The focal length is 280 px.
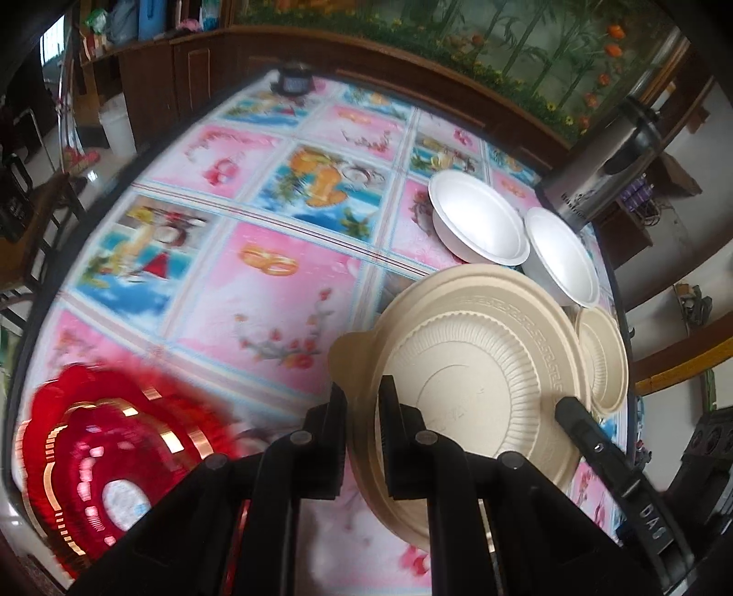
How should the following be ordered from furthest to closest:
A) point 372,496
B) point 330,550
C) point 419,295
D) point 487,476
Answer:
point 330,550 > point 419,295 > point 372,496 > point 487,476

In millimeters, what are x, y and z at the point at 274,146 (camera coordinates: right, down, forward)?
(-111, -204, 295)

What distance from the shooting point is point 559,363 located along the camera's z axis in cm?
14.1

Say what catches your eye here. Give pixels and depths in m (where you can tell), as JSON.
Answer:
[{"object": "smaller beige bowl", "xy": [605, 358]}, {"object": "large beige plate", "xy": [481, 367], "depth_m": 0.166}, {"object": "round table", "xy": [293, 280], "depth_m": 0.230}, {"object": "red scalloped plate", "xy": [106, 463]}, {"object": "steel flask", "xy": [600, 174]}]

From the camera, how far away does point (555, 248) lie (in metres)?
0.34

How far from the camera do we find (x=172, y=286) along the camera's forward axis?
0.20 m

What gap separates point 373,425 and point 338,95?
1.704 ft

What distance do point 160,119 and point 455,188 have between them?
153.8 cm

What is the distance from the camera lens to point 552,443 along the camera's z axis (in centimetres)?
12.9

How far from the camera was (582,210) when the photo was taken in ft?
1.20

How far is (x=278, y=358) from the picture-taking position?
0.20m

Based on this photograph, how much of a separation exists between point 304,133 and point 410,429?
375 millimetres

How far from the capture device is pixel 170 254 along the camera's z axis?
0.21 m

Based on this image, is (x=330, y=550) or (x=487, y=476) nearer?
(x=487, y=476)

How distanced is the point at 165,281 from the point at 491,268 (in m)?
0.24

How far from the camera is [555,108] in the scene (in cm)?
79.3

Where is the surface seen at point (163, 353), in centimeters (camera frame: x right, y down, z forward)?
(-15.4, 3.3, 17.6)

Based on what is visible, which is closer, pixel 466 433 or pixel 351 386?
pixel 351 386
